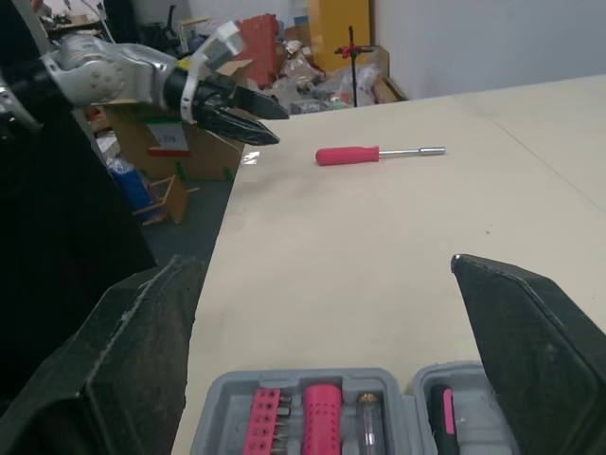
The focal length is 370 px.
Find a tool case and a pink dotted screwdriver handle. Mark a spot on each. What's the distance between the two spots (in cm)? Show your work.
Tool case: at (533, 397), depth ≈ 6.8 cm
Pink dotted screwdriver handle: at (323, 397), depth ≈ 22.6 cm
Offset in the image plane ≈ 7.8 cm
Depth offset = 22.6 - 6.8 = 15.8 cm
Straight-line distance = √(offset in the image plane² + depth offset²) = √(7.8² + 15.8²) = 17.6 cm
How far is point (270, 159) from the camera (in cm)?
54.7
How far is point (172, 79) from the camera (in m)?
0.403
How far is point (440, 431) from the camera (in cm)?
20.5
